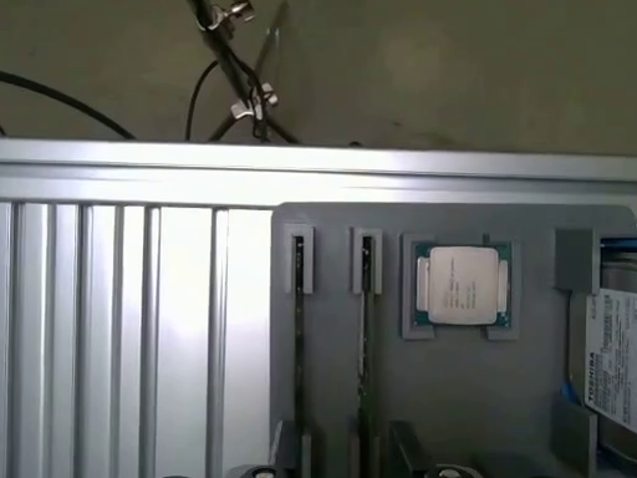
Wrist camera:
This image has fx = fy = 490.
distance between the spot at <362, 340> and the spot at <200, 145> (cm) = 15
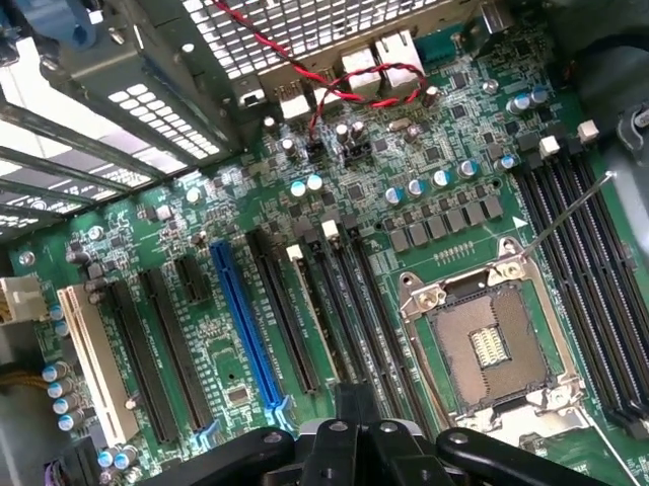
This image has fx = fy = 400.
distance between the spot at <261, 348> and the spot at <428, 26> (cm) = 18
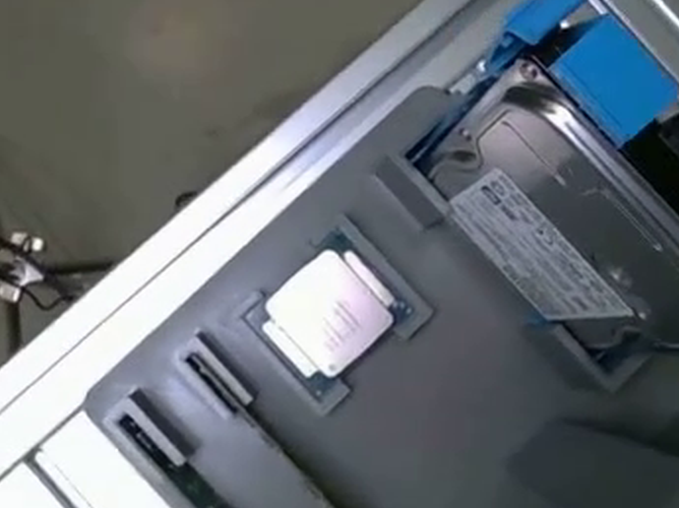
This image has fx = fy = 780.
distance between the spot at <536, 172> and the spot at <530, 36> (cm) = 5
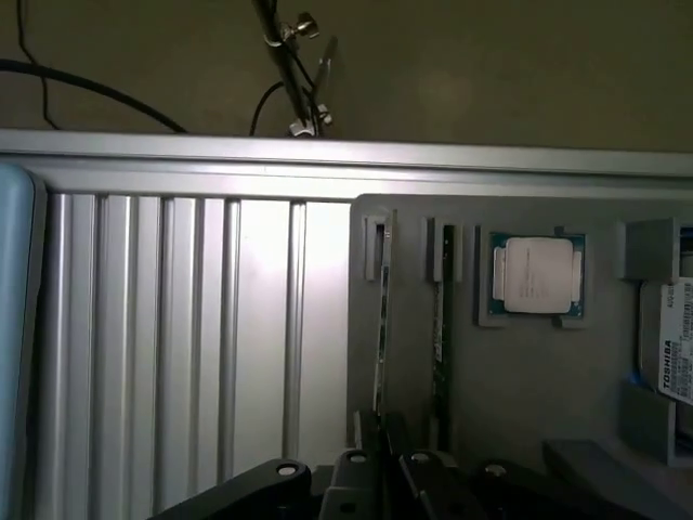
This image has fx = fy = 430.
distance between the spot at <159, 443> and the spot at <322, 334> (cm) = 12
